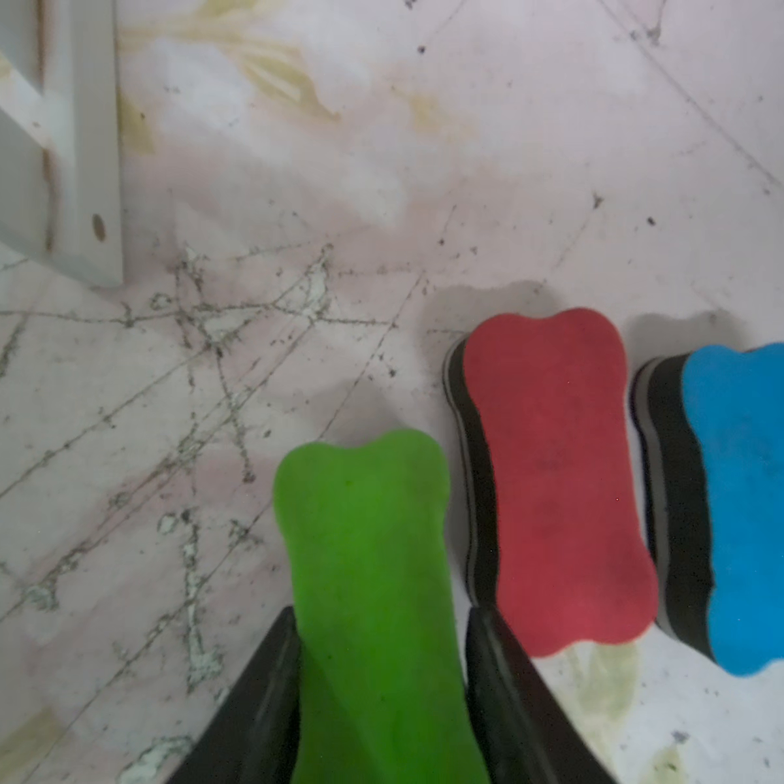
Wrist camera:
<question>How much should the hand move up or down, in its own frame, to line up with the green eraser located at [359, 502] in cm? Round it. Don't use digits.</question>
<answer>Up three centimetres.</answer>
